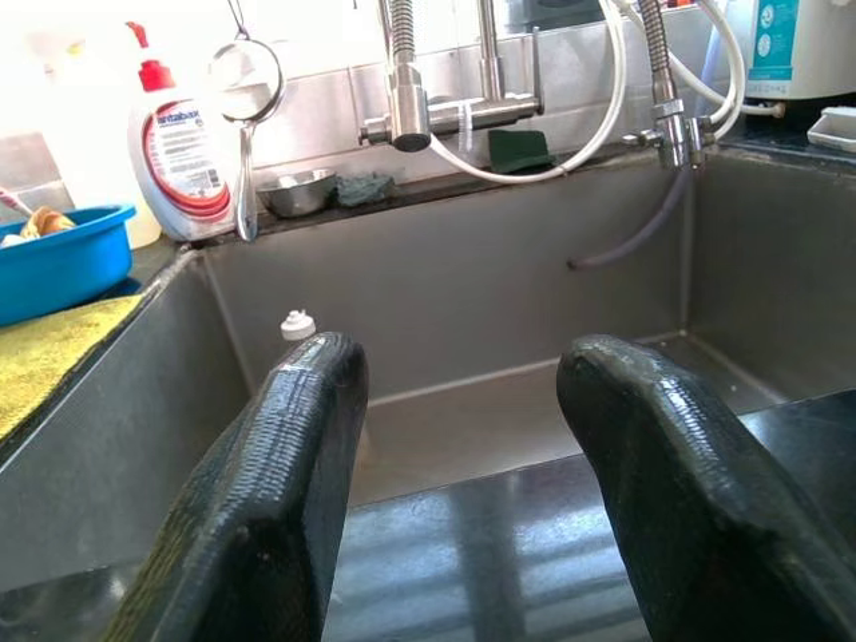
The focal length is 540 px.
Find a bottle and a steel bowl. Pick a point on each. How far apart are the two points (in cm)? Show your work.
Bottle: pixel (170, 139), depth ≈ 47.7 cm
Steel bowl: pixel (298, 194), depth ≈ 51.4 cm
Offset in the image plane ≈ 11.2 cm
Depth offset = 51.4 − 47.7 = 3.7 cm
Straight-line distance = √(offset in the image plane² + depth offset²) = √(11.2² + 3.7²) = 11.8 cm
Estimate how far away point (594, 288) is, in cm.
59.7
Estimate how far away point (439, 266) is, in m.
0.561
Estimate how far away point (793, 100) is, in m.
0.504
